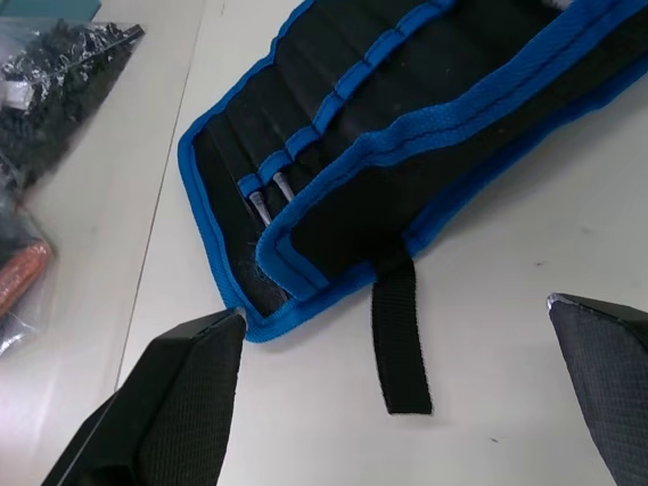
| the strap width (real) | 1.6 cm |
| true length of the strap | 5.1 cm |
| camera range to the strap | 15.7 cm |
